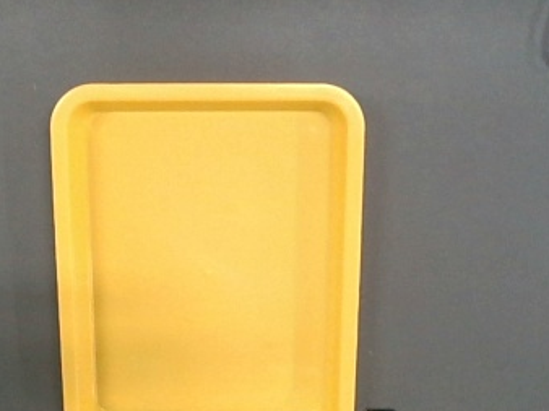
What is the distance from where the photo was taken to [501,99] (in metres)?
0.573

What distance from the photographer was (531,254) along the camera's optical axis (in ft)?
1.960

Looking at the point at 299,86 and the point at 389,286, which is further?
the point at 389,286

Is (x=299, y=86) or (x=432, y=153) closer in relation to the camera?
(x=299, y=86)

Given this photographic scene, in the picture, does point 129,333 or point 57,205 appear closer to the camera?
point 57,205

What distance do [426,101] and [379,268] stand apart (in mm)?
155

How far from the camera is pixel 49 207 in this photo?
55.9cm

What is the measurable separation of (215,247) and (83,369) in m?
0.168

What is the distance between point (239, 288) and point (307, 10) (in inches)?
10.00

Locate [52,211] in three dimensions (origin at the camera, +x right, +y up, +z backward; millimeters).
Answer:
(-204, -6, -560)

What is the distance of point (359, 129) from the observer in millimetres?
541

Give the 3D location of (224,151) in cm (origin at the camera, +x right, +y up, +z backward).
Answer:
(-4.5, 4.8, -56.0)

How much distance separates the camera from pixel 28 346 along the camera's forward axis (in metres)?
0.579

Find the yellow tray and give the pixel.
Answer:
(207, 257)

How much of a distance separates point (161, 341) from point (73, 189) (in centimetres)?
16.6

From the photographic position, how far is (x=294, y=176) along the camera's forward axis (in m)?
0.568

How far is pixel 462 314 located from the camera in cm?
60.2

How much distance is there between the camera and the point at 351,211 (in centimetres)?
55.3
